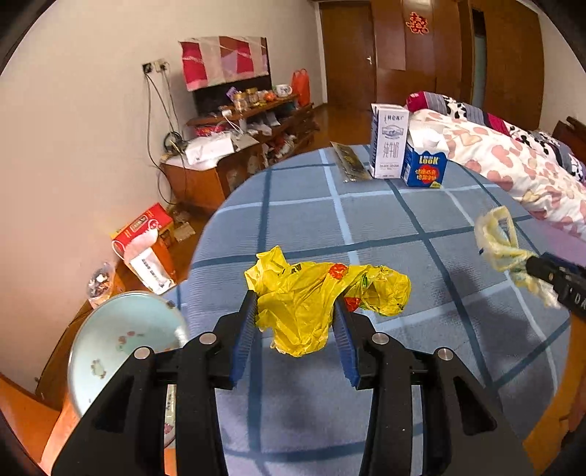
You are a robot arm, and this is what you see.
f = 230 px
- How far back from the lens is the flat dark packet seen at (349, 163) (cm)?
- 38.5 cm.
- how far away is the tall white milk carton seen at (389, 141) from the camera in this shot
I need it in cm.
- 32.1 cm.
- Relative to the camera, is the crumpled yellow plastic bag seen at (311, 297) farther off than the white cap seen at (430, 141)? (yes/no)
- No.
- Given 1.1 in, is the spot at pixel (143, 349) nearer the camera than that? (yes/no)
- No.
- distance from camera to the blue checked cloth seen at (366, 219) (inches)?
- 11.7 in.
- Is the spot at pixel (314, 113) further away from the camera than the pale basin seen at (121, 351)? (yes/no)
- Yes.
